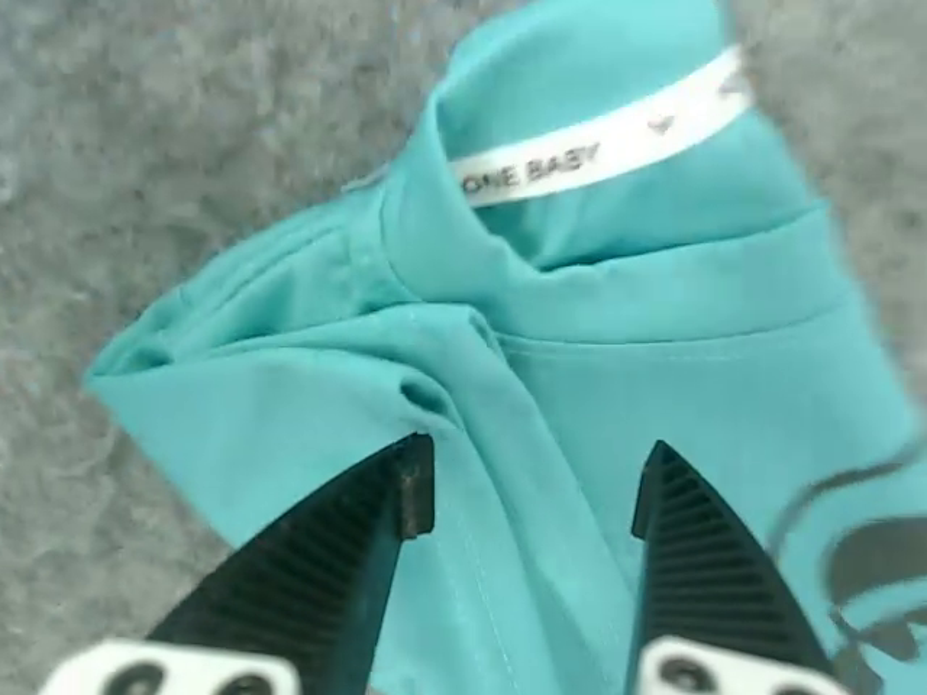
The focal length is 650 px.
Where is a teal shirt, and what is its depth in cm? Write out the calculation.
Pixel: (623, 333)
Edge pixels: (106, 347), (884, 347)
Span in pixels = 884 − 106 = 778 px
True span ≈ 15.7 cm
Distance = focal length × true span / span in pixels = 650 × 15.7 / 778 = 13.1 cm
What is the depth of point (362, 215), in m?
0.115
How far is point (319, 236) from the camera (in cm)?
11.6
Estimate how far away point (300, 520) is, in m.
0.100
